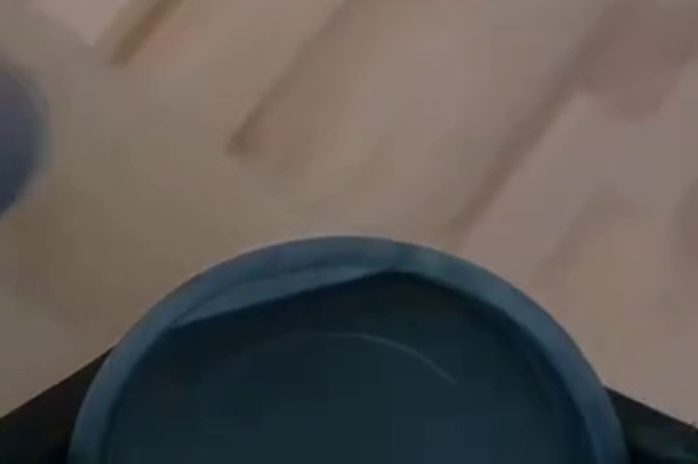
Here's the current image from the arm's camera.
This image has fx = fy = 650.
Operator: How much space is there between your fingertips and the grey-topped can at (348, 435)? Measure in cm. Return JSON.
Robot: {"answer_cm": 1.6}
